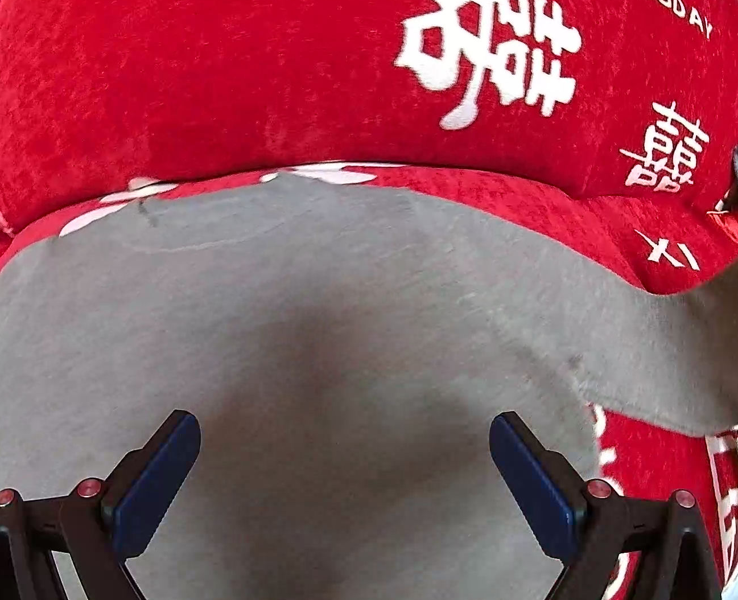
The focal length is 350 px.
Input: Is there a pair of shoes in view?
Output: No, there are no shoes in view.
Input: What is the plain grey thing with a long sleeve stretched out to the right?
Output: a grey long-sleeved top
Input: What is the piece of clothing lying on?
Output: a red sofa
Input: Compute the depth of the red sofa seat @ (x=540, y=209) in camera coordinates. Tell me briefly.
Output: About 31.0 centimetres.
